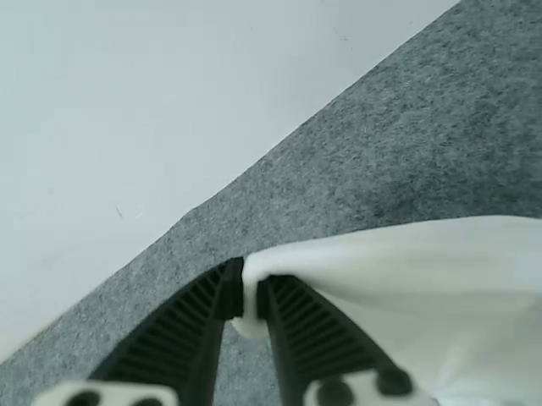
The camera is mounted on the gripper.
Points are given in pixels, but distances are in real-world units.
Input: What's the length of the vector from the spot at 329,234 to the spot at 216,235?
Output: 10.6 centimeters
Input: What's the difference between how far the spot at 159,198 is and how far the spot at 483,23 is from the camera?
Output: 7.2 centimeters
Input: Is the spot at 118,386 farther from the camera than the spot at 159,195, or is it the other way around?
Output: the spot at 159,195
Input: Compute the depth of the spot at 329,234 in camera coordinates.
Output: 26.6 centimeters
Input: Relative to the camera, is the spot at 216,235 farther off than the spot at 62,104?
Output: yes
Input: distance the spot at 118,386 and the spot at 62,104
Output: 22.7 centimeters
